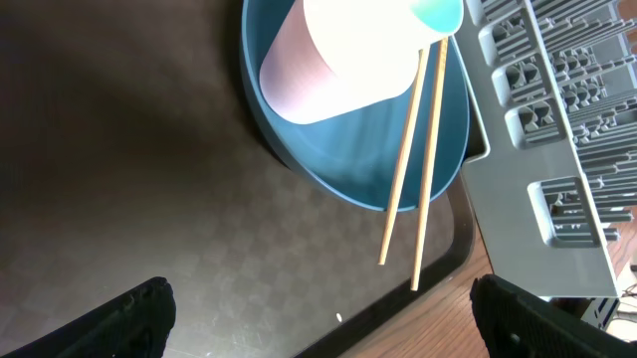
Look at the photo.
* **left/right shift for the blue plate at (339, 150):** 0.6 in right
* **axial distance tip to the blue plate:** 6.5 in
